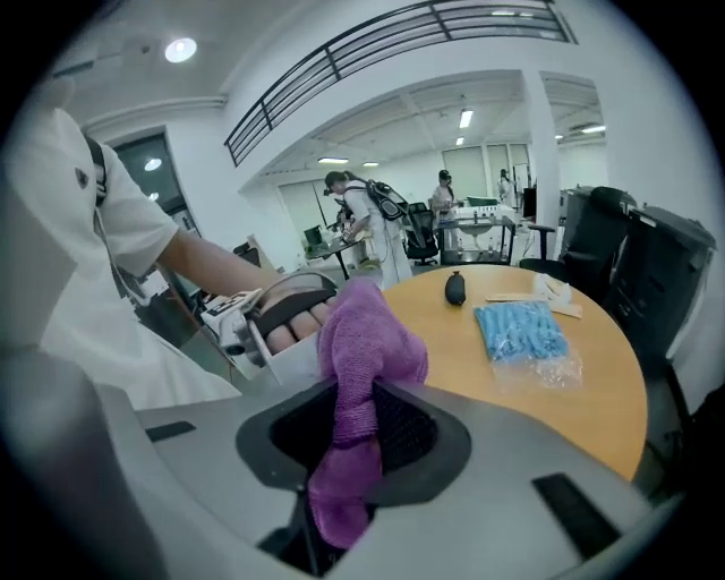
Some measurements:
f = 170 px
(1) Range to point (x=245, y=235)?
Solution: Depth: 3.464 m.
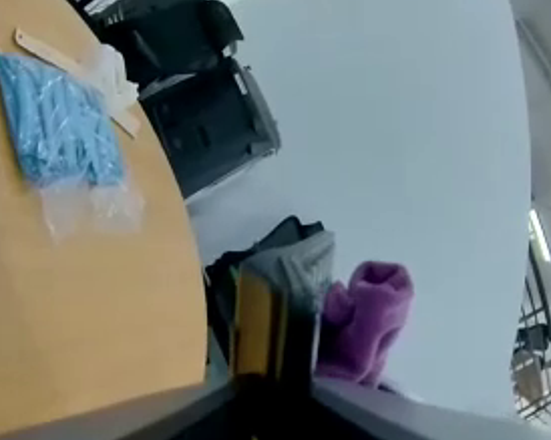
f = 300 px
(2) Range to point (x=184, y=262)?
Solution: Depth: 0.693 m.
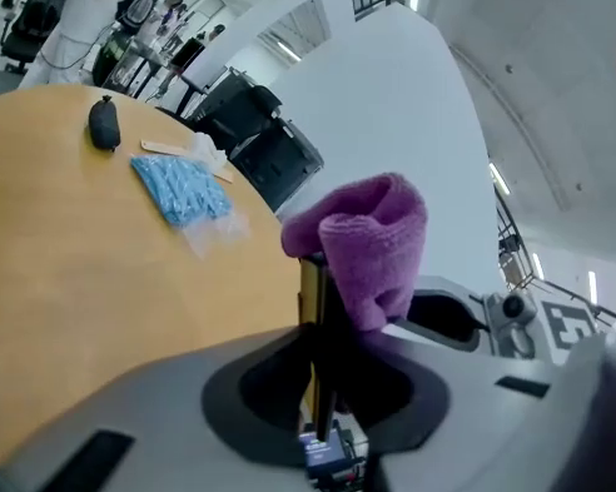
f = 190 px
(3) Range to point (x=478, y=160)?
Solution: Depth: 1.562 m.
